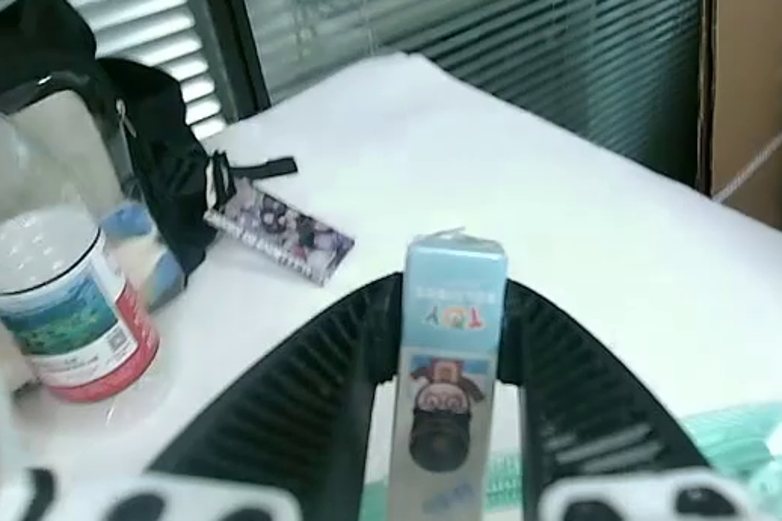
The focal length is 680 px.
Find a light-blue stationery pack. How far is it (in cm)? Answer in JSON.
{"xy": [455, 337], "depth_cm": 13.0}
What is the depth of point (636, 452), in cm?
8.9
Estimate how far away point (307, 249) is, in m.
0.498
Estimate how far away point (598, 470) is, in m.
0.085
